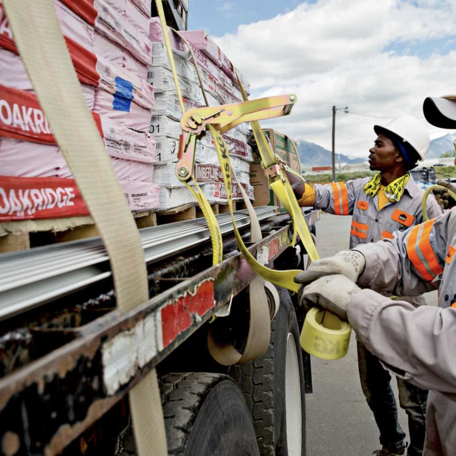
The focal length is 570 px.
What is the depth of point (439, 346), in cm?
91.3
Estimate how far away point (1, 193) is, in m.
0.910
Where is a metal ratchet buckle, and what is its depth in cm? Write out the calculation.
Location: (223, 124)
Endpoints: (178, 146), (294, 95)
Size in the image = sqrt((294 - 178)^2 + (146 - 95)^2) = 127 px
Actual size ≈ 26.0 cm
Distance from the camera = focal length * actual size / size in the image = 570 * 26.0 / 127 = 116.7 cm
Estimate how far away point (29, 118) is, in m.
0.969
